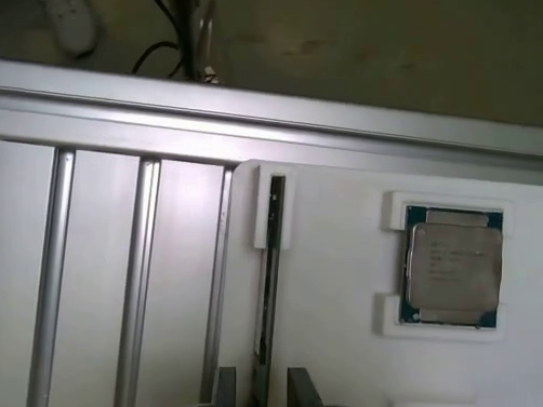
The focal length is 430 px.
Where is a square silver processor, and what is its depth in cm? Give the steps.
Pixel: (454, 260)
Endpoints: (448, 323), (458, 224)
Size in pixels = sqrt((458 - 448)**2 + (323 - 224)**2) = 100 px
Physical size ~ 4.4 cm
Distance from the camera = focal length * physical size / size in pixels = 430 * 4.4 / 100 = 18.9 cm
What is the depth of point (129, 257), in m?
0.200
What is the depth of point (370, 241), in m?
0.196
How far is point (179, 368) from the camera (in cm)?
19.9
